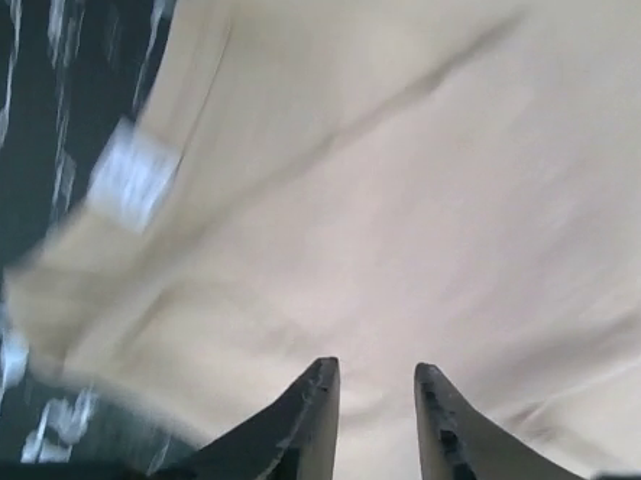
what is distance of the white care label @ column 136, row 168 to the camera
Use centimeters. 26.3 centimeters or so.
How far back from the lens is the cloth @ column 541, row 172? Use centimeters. Maybe 28.0 centimeters.
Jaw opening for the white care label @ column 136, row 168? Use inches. Around 1.3 inches, I'd say.
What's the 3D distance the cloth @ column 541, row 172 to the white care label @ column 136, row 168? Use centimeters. Around 19.5 centimeters, point to point.
